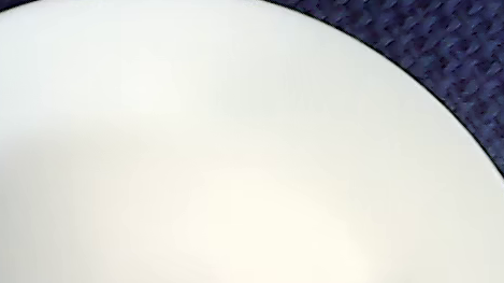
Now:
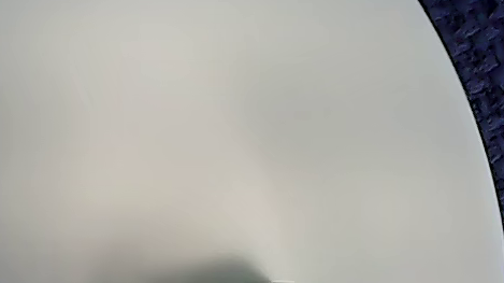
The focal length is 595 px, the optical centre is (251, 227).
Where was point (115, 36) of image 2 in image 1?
[225, 191]
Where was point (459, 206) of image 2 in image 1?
[491, 248]
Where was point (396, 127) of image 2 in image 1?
[434, 205]
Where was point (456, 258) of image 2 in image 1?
out of view
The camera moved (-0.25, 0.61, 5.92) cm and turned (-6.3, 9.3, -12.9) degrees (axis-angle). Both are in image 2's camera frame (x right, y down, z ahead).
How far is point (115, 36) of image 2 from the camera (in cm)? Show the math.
Match in image 1: (225, 191)
Lens distortion: too large to triangulate
Estimated depth ≈ 12.3 cm
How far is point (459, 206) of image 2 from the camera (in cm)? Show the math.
Match in image 1: (491, 248)
Lens distortion: too large to triangulate
Estimated depth ≈ 14.4 cm
